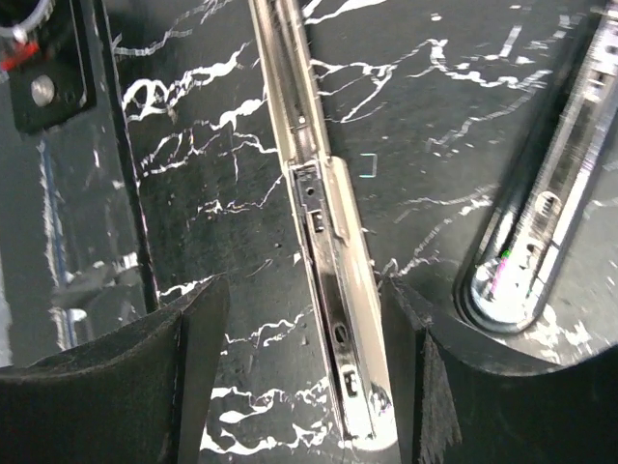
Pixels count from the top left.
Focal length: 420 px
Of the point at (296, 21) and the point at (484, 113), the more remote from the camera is the point at (296, 21).
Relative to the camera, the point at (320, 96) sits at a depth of 0.243 meters.
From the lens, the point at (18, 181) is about 0.318 meters away.
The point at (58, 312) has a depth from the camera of 0.293 meters.
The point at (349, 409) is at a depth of 0.205 meters.
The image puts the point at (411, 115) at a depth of 0.224 meters.
